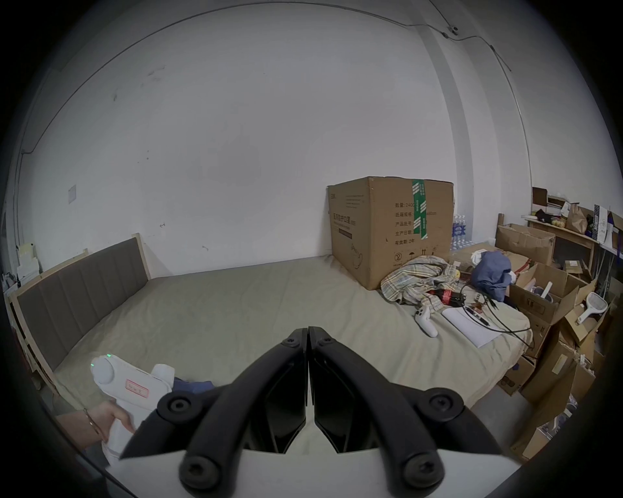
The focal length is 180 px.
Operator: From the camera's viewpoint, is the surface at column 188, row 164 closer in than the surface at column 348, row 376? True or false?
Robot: false
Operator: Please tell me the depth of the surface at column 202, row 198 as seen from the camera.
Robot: 109.5 cm.
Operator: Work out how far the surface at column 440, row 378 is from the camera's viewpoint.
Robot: Depth: 30.5 cm.
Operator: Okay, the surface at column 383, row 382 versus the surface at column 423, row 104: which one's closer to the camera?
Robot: The surface at column 383, row 382 is nearer the lens.
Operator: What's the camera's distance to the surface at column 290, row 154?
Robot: I'd estimate 113.5 cm.
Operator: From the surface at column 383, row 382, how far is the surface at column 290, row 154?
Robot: Roughly 129.5 cm in a straight line.
